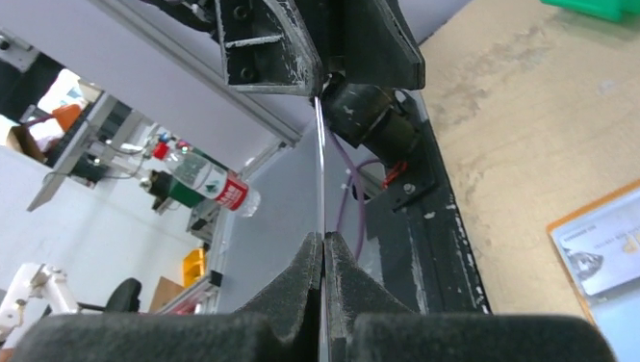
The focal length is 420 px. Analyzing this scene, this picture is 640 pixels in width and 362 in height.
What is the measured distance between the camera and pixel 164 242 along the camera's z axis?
9.787 ft

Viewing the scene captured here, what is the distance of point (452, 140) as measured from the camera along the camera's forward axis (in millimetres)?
532

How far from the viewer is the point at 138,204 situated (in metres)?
2.96

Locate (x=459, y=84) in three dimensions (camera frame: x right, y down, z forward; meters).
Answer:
(0.194, -0.134, 0.582)

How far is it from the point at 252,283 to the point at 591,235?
537 millimetres

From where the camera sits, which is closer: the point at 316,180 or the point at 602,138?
the point at 602,138

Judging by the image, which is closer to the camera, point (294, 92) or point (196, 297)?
point (294, 92)

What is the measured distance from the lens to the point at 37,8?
88.4 centimetres

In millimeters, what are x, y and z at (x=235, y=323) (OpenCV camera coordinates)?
(-7, 11, 33)

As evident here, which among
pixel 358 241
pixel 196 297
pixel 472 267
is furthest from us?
pixel 196 297

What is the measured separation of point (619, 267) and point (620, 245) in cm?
1.7

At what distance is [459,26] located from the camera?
663 millimetres

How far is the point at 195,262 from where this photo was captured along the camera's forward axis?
284.3cm

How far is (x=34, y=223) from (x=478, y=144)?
9.223 ft

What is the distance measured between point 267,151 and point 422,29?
0.46m

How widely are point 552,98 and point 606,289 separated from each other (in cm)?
22.5

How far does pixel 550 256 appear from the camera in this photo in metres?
0.35

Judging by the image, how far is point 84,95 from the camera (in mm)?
2871

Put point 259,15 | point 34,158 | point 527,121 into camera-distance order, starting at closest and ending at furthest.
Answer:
point 259,15
point 527,121
point 34,158

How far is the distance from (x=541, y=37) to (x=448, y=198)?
0.755ft

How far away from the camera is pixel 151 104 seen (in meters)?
1.05

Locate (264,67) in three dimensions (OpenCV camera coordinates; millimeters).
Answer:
(-28, -57, 215)

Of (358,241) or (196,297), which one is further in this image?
(196,297)
